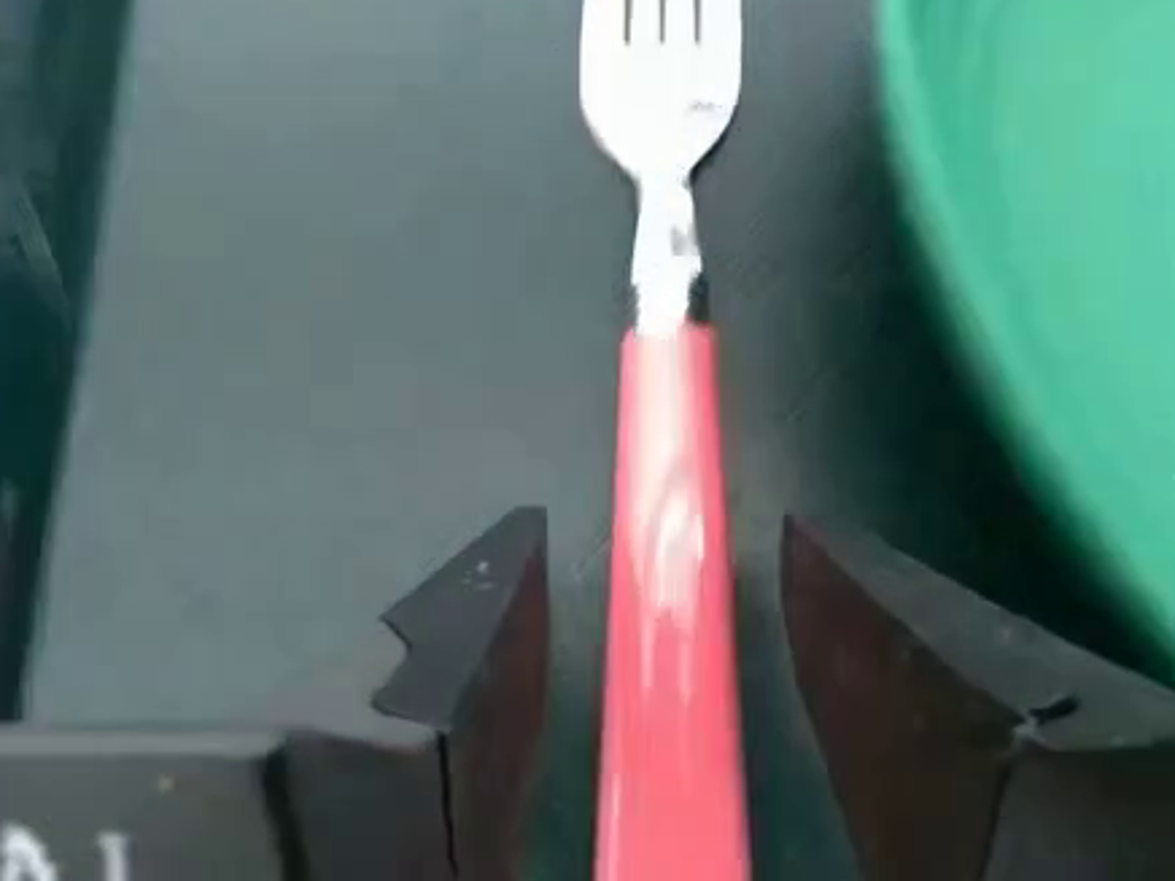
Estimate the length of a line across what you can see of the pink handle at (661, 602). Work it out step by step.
True size ≈ 1.6 cm
Endpoints: (610, 602), (731, 602)
Apparent size = 731 - 610 = 121 px
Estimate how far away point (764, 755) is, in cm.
11.4
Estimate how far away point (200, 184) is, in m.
0.145
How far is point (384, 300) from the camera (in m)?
0.139
